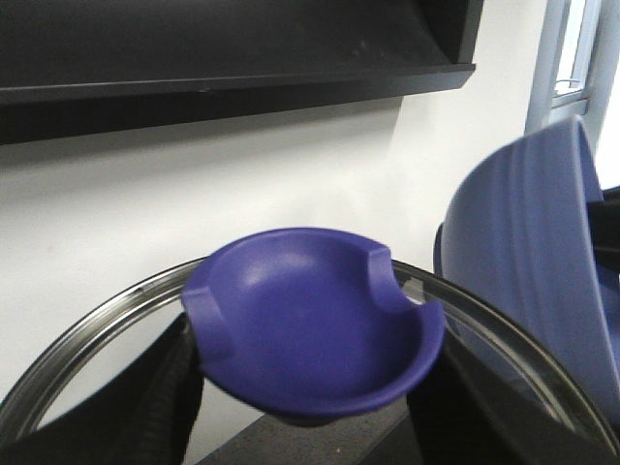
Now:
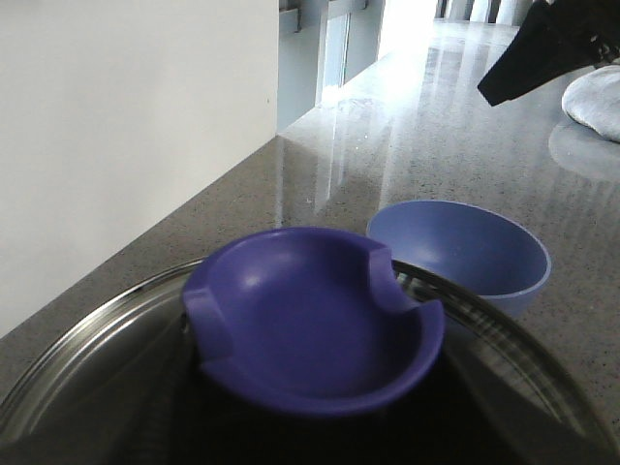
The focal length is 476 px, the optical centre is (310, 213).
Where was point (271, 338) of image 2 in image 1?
moved
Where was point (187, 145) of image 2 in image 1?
hidden
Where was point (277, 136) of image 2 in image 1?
hidden
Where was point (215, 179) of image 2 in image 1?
hidden
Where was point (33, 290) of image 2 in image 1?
hidden
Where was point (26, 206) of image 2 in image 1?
hidden
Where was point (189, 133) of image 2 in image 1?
hidden
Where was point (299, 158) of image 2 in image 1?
hidden
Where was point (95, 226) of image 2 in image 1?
hidden
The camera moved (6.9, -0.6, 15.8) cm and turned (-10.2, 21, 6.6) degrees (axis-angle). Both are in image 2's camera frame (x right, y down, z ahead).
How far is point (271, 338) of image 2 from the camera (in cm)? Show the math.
In image 1: it moved, so can't triangulate
Estimated depth: about 11.3 cm
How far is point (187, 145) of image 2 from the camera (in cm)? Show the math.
In image 1: hidden, so can't triangulate
Estimated depth: about 54.3 cm
